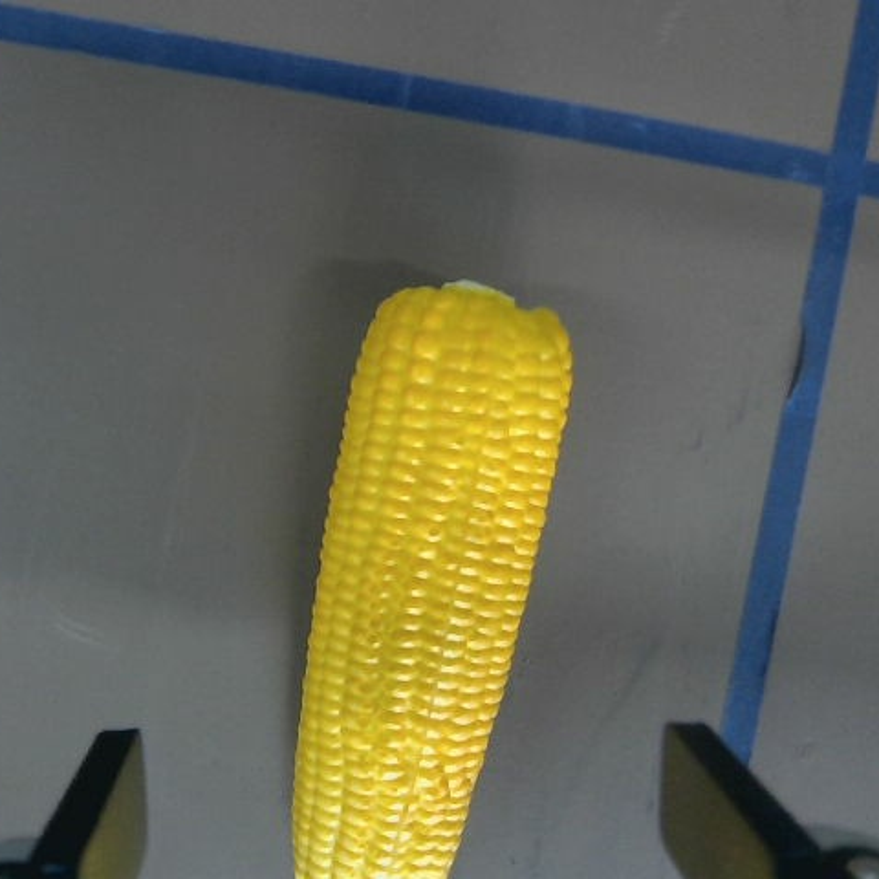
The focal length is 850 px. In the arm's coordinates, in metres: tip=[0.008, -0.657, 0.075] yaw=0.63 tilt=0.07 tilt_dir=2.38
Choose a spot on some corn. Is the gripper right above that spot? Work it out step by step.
Corn: pixel (444, 586)
Spot straight below the gripper: (386, 694)
Error right in the image ≈ 0.013 m
Error up in the image ≈ 0.025 m
Image right, in the arm's axes = (cos(yaw), sin(yaw)) = (cos(0.63), sin(0.63)) = (0.808, 0.589)
Image up, in the arm's axes = (-sin(yaw), cos(yaw)) = (-0.589, 0.808)
Move = error right × image right + error up × image up = 0.013 × (0.808, 0.589) + 0.025 × (-0.589, 0.808) = (-0.004, 0.028) m
New position = tip + move = (0.008, -0.657) + (-0.004, 0.028) = (0.004, -0.629) m
Length of the move = √((-0.004)² + 0.028²) = 0.028 m
Lined up (within 0.02 m)? 0.028 ≥ 0.02, so no
